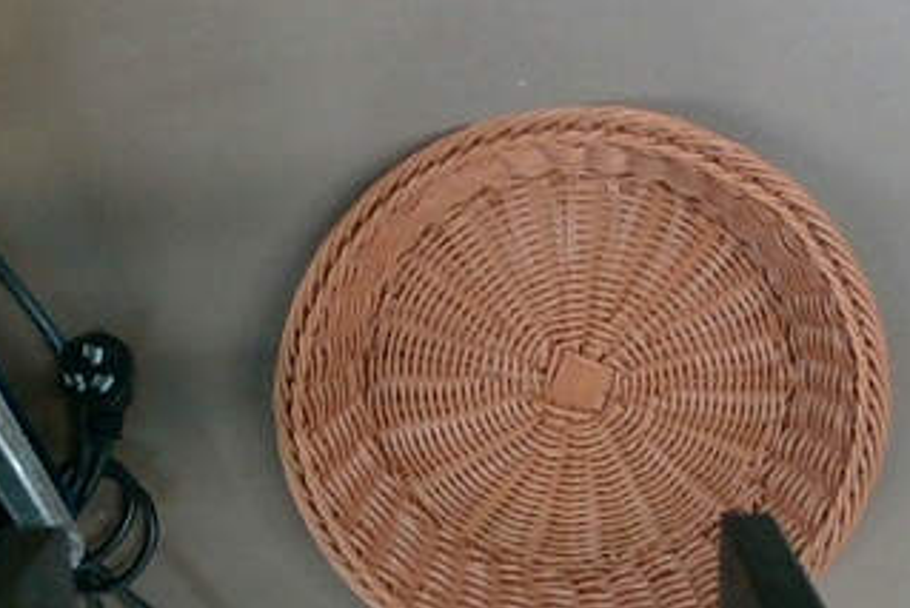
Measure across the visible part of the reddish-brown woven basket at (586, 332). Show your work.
Actual span ≈ 28.9 cm
Edges: (339, 566), (821, 210)
Span in the image = √((821 - 339)² + (566 - 210)²) = 599 px
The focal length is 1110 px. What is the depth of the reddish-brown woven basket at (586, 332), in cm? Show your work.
Distance from the camera = focal length · actual span / span in the image = 1110 · 28.9 / 599 = 53.6 cm
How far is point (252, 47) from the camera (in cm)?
54.7
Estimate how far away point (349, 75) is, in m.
0.549
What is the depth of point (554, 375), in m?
0.567
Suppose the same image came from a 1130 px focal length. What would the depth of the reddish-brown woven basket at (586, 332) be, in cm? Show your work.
Distance from the camera = focal length · actual span / span in the image = 1130 · 28.9 / 599 = 54.5 cm
